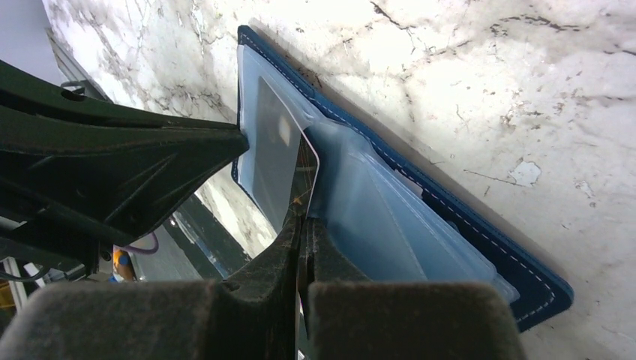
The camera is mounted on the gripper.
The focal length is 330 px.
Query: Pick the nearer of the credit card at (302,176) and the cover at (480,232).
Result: The cover
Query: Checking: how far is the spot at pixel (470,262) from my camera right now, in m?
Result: 0.100 metres
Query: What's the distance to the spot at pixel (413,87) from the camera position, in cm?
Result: 10.4 centimetres
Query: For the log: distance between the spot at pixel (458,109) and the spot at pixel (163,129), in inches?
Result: 5.2 inches
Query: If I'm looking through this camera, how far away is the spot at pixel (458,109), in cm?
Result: 9.6 centimetres
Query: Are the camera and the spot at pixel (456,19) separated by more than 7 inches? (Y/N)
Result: N
